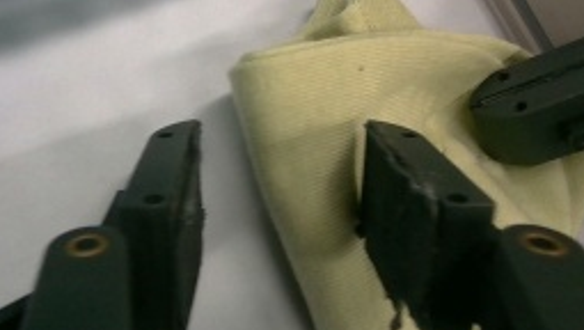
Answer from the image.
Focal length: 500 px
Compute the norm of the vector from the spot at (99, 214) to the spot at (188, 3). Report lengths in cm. Approximately 5.7 cm
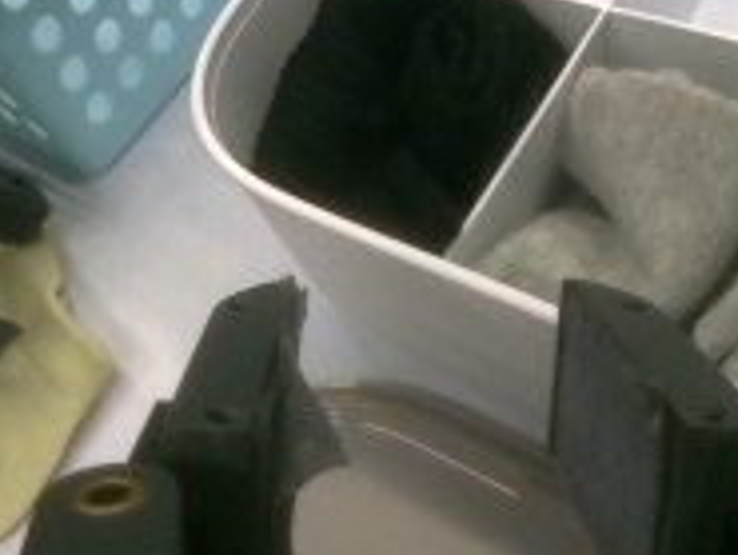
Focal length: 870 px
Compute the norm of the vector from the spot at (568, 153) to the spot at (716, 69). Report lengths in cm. Approximately 3.4 cm
